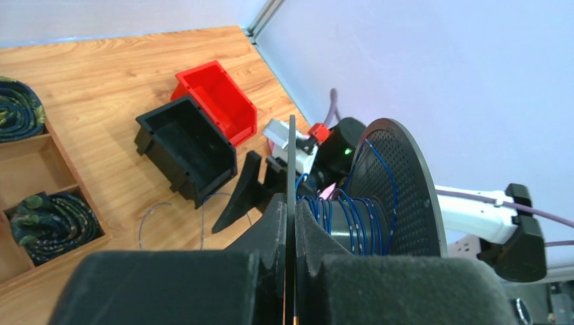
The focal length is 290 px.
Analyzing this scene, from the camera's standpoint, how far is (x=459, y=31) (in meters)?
0.655

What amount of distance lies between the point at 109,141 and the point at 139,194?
0.354 feet

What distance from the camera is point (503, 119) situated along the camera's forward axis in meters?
0.677

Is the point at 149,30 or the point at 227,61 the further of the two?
the point at 227,61

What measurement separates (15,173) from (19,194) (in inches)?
1.25

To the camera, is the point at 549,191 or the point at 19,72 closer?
the point at 19,72

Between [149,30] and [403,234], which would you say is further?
[149,30]

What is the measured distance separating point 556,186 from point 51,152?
101.3cm

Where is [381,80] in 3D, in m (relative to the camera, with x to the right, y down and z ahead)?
(0.244, -0.231, 0.797)

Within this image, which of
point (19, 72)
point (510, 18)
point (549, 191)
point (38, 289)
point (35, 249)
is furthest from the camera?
point (549, 191)

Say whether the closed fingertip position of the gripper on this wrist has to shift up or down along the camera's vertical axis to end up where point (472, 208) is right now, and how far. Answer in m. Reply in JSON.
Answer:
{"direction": "down", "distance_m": 0.043}

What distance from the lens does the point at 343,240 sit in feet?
0.533

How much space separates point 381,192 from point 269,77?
753mm

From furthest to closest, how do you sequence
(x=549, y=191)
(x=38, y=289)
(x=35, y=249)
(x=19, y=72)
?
(x=549, y=191)
(x=19, y=72)
(x=38, y=289)
(x=35, y=249)

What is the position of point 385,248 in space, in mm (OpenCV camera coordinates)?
(50, 45, 157)

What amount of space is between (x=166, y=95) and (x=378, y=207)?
576 mm

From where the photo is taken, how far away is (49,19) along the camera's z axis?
18.87 inches

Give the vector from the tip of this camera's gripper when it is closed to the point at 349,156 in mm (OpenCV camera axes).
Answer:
(77, -31, 240)

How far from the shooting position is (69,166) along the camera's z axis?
414 mm

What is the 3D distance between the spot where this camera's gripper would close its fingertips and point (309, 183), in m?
0.226

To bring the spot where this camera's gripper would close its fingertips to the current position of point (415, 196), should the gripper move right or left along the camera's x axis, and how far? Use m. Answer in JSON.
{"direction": "right", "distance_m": 0.060}

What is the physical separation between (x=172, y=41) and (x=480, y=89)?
736 millimetres

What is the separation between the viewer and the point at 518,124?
66.7 cm

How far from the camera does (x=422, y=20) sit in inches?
27.03

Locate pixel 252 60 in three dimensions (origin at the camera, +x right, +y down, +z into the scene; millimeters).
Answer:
(-115, -305, 850)

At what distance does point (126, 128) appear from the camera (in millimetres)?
538

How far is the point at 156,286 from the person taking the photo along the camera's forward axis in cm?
3.2
